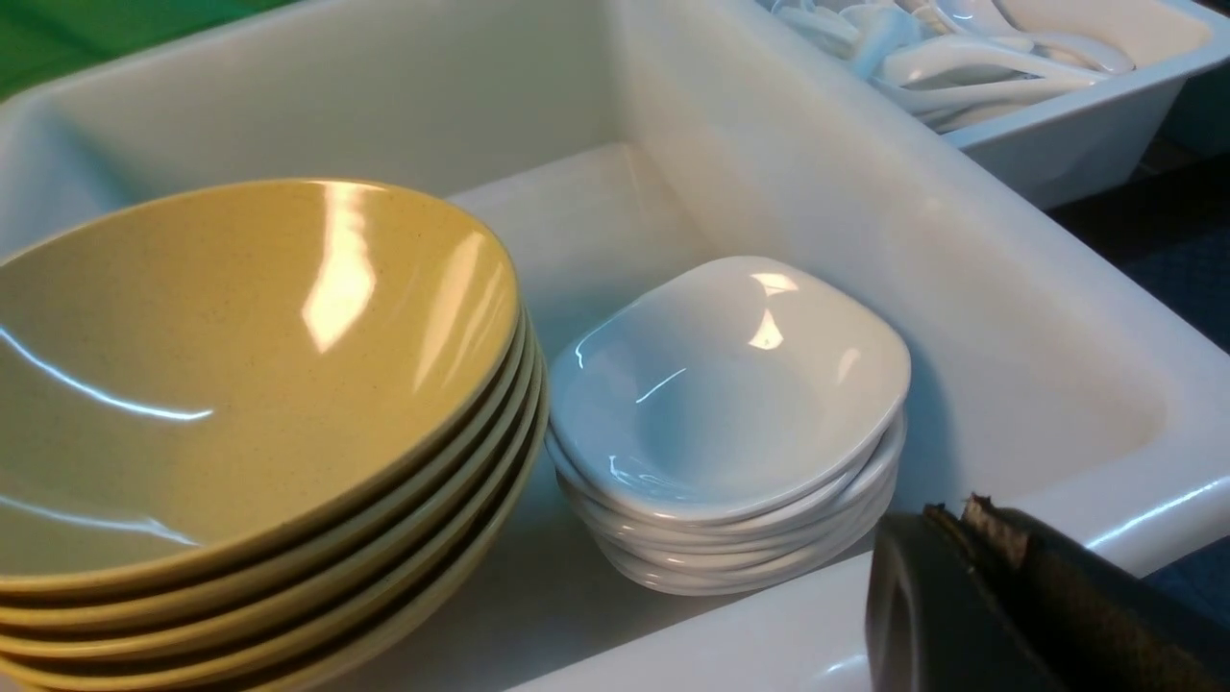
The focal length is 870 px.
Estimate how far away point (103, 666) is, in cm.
23.3
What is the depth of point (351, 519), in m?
0.234
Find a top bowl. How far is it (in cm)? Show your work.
Pixel: (732, 387)
Edges: (579, 471), (874, 315)
Size in the image = sqrt((874 - 579)^2 + (471 - 315)^2) = 334 px
Real size ≈ 12.5 cm
Depth = focal length * real size / size in the image = 870 * 12.5 / 334 = 32.6 cm
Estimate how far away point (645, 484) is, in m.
0.309
